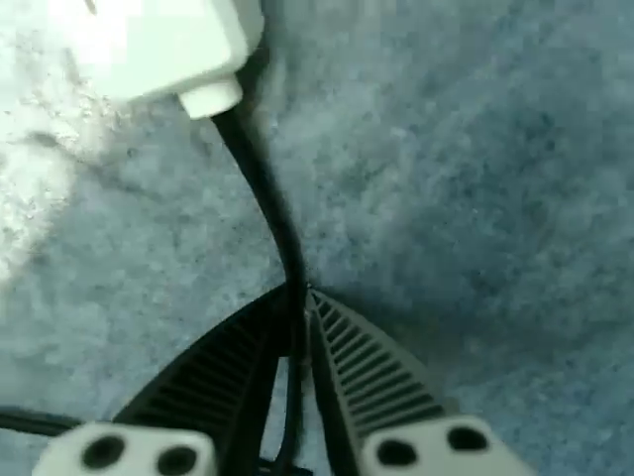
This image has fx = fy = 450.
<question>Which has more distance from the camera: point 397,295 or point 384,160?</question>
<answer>Point 397,295</answer>
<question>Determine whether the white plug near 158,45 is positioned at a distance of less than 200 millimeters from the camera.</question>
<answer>Yep</answer>
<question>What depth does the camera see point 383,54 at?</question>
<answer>Approximately 87 millimeters</answer>
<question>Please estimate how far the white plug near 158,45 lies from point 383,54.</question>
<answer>Approximately 42 millimeters</answer>
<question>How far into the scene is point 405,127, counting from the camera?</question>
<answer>Approximately 95 millimeters</answer>
